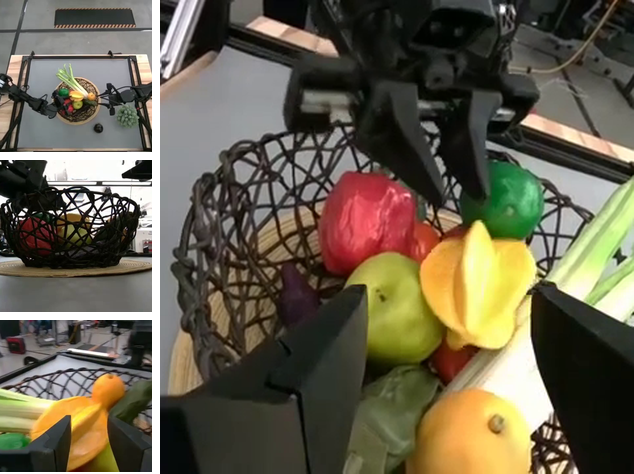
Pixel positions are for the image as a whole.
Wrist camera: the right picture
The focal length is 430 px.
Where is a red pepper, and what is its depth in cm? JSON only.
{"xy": [365, 216], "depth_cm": 31.3}
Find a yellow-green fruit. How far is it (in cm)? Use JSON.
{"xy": [392, 310], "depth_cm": 26.2}
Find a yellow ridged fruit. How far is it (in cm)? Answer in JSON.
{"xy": [480, 279], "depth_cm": 25.1}
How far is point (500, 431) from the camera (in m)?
0.184
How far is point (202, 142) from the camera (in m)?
0.438
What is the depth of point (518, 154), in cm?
64.8
